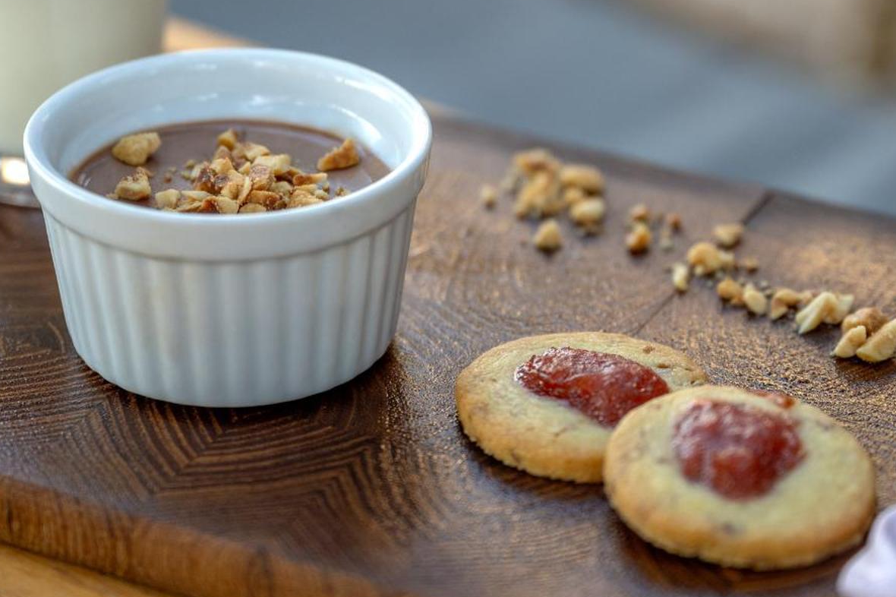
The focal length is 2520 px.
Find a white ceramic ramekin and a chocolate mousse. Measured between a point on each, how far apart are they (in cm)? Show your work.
White ceramic ramekin: pixel (229, 263), depth: about 41.6 cm
Chocolate mousse: pixel (228, 168), depth: about 44.2 cm
Offset in the image plane: about 1.6 cm
Depth offset = 44.2 - 41.6 = 2.6 cm
Total distance = sqrt(offset in the image plane^2 + depth offset^2) = sqrt(1.6^2 + 2.6^2) = 3.1 cm
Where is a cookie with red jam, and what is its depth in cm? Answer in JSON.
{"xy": [739, 477], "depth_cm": 39.9}
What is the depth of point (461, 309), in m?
0.461
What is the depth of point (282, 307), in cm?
42.3
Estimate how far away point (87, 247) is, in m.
0.424
